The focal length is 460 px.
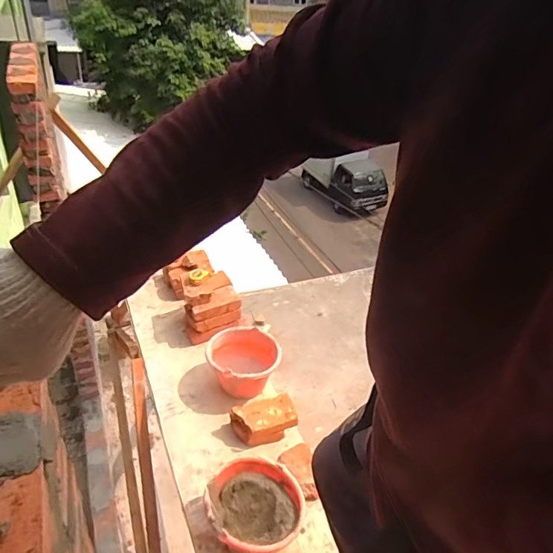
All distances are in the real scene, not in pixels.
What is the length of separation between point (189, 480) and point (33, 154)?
4.631 feet

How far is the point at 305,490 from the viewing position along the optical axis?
1.284 meters

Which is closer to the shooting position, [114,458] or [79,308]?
[79,308]

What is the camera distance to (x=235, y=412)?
1.419 meters

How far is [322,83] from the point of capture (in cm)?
32.8

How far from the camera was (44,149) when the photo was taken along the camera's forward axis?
74.54 inches

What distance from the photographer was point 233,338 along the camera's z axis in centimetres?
161.3

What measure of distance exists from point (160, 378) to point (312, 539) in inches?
29.31

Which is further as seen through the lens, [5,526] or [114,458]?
[114,458]

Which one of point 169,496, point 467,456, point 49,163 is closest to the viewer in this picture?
point 467,456

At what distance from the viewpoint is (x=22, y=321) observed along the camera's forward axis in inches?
12.07

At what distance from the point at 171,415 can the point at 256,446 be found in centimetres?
30.3

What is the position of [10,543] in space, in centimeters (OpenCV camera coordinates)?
(-25.2, 25.4, 43.8)

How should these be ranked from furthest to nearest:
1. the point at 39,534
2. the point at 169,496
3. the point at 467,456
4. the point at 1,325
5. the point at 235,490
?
the point at 169,496 → the point at 235,490 → the point at 39,534 → the point at 1,325 → the point at 467,456

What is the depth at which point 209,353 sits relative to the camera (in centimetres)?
156.6

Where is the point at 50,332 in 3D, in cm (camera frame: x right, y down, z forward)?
(-15.6, 3.9, 31.9)

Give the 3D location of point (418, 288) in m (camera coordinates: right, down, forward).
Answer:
(0.084, 0.007, 0.272)

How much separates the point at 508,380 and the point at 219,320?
160.0 centimetres

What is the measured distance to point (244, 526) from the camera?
1.169m

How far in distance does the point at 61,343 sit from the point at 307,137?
241mm

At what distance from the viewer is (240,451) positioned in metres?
1.414

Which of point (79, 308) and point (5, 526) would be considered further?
point (5, 526)

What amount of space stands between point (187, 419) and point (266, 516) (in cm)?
43.3
